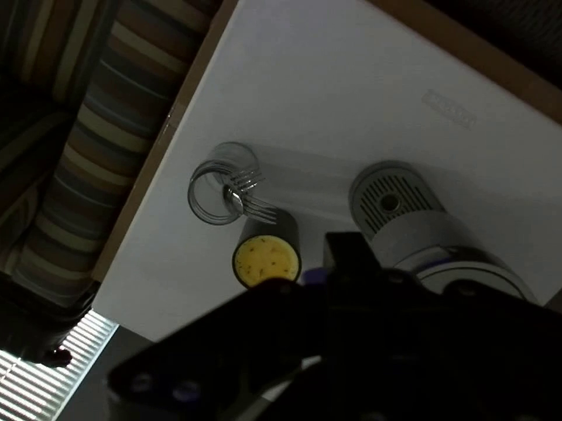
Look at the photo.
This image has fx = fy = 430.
Under 94cm from the camera, the spot at (395, 171)? Yes or no?
Yes.
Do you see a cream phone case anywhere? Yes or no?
No.
Give the pixel coordinates of a coffee maker.
(411, 231)
